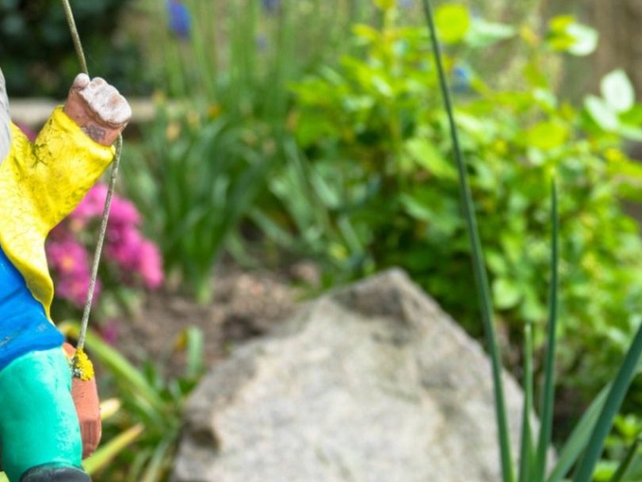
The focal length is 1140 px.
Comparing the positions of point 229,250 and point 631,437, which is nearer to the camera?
point 631,437

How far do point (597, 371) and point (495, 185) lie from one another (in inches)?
21.9

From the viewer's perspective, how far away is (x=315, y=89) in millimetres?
3019

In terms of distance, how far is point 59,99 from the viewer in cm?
565

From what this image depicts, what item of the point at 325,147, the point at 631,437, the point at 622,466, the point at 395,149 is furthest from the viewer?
the point at 325,147

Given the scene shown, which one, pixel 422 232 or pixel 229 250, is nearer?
pixel 422 232

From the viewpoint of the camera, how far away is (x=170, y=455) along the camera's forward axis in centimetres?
274

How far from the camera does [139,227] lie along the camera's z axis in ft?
12.7

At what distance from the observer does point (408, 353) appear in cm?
275

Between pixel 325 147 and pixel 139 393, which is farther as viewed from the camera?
pixel 325 147

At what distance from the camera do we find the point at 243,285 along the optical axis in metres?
4.07

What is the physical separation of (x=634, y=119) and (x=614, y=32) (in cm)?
474

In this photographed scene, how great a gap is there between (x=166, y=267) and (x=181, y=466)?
1564 millimetres

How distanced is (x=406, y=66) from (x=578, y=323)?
32.6 inches

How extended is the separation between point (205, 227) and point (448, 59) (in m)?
1.38

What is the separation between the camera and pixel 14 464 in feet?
3.93

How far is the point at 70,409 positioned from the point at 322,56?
134 inches

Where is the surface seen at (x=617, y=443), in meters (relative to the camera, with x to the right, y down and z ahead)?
(0.67, 0.46, 2.65)

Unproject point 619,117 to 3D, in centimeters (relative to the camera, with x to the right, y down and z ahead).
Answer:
(74, -31, 286)

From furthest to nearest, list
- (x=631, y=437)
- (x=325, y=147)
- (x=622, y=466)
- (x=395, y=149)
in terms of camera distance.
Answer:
(x=325, y=147) > (x=395, y=149) > (x=631, y=437) > (x=622, y=466)

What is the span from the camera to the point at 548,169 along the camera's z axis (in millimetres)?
2848

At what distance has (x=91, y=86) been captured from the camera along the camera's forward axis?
1.28m

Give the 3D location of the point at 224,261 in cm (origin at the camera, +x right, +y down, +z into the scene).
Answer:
(-37, 8, 436)
